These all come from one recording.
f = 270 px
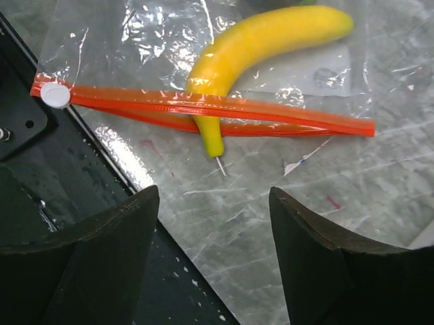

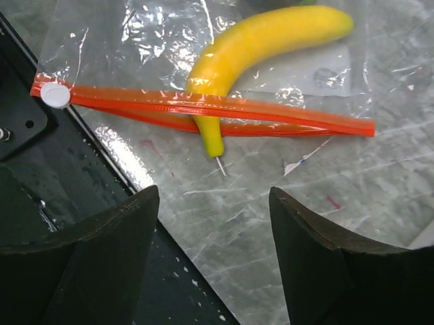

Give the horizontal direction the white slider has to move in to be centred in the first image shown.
right
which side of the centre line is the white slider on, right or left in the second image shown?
left
